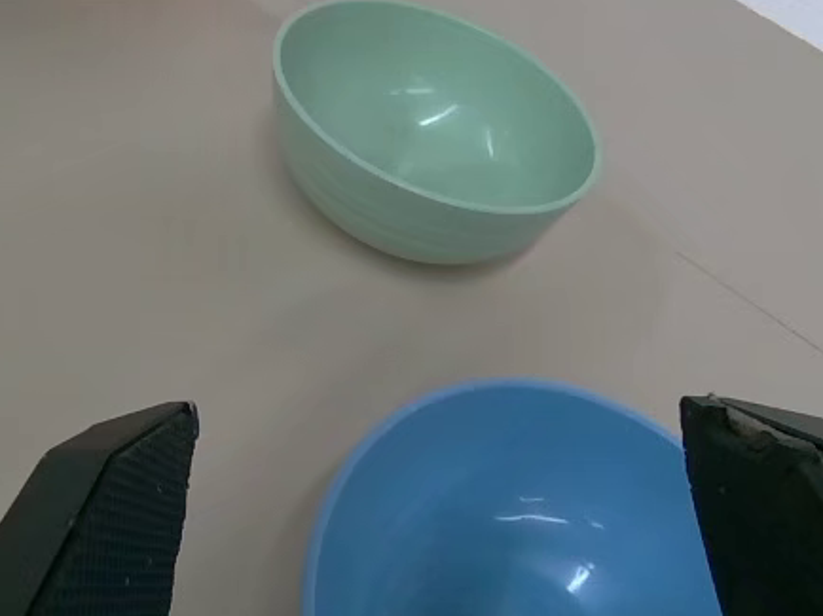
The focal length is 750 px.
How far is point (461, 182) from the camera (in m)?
0.318
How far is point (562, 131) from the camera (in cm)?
32.3
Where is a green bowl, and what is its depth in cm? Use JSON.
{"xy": [431, 139], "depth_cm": 32.2}
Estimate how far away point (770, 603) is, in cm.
7.7
